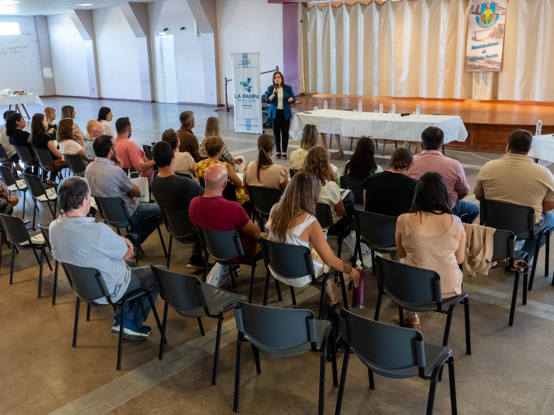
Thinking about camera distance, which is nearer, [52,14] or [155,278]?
[155,278]

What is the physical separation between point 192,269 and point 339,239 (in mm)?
1347

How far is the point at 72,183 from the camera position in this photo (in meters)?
3.06

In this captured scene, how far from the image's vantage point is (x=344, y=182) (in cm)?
498

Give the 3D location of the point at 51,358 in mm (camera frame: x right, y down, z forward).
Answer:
(-1481, 995, 3351)

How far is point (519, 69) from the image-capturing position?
11.4 m

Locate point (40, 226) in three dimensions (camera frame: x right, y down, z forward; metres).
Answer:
(-1.79, 0.14, 3.87)

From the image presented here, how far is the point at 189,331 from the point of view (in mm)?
3663

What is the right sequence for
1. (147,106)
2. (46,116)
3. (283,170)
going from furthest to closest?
(147,106) → (46,116) → (283,170)

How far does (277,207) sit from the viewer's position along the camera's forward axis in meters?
3.39

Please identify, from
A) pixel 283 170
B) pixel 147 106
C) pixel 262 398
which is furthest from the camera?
pixel 147 106

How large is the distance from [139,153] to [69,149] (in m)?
1.38

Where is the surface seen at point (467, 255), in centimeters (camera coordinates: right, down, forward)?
(129, 33, 363)

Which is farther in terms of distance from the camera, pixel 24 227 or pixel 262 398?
pixel 24 227

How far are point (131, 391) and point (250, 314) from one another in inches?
37.9

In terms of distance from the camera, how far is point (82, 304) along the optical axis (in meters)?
4.11

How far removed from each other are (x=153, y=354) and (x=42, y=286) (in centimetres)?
165

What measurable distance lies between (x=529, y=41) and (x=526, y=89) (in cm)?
97

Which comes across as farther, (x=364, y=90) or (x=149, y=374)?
(x=364, y=90)

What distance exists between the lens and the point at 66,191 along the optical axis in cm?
303

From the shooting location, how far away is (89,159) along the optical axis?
251 inches

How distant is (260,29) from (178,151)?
1020cm

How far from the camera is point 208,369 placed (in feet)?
10.5
